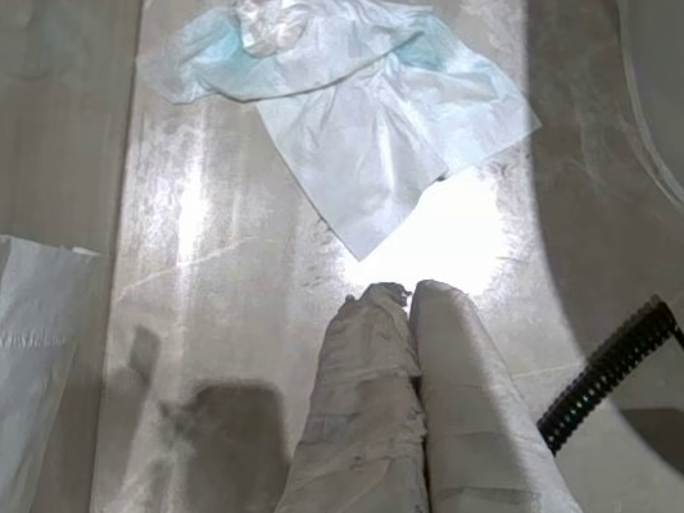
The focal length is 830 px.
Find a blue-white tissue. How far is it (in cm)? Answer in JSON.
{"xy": [390, 108], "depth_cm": 57.9}
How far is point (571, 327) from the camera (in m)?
0.595
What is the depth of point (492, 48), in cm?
58.7
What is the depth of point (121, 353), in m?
0.594
